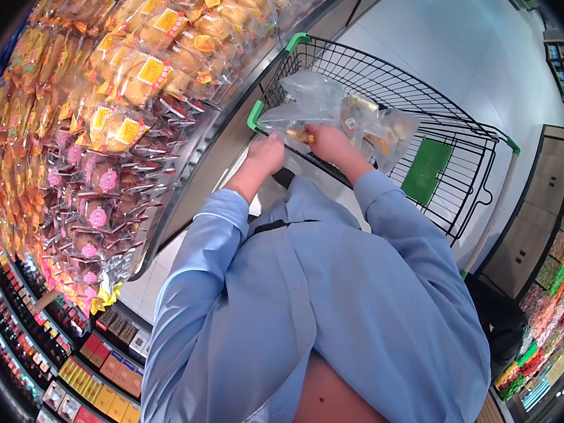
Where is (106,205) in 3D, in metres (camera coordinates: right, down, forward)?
(-0.356, -0.015, 0.335)

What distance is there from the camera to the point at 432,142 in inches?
26.98

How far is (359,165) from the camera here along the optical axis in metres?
0.441

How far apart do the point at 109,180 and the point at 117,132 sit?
0.318 ft

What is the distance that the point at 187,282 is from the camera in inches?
10.71

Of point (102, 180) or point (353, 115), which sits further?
point (353, 115)

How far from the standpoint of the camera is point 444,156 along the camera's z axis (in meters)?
0.633

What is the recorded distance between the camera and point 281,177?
1.359m

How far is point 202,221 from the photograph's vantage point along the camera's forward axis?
344mm

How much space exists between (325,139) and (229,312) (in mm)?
403

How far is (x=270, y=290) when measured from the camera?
285 millimetres

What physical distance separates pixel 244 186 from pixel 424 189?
674 mm

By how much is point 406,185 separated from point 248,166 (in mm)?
657

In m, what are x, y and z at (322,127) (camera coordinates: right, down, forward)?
(0.095, -0.202, 0.486)

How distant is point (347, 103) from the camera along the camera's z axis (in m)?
0.747

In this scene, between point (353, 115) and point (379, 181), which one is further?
point (353, 115)

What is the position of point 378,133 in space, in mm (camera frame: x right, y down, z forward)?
(339, -278, 675)

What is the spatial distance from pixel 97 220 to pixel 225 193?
0.288 m

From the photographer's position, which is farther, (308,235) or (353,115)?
(353,115)

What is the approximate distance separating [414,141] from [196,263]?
89.5cm

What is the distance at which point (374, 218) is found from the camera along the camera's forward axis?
1.255 ft

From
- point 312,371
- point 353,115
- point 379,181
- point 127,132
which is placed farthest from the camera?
point 353,115

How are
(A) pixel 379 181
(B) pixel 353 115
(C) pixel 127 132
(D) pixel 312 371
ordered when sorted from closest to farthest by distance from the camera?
(D) pixel 312 371, (C) pixel 127 132, (A) pixel 379 181, (B) pixel 353 115
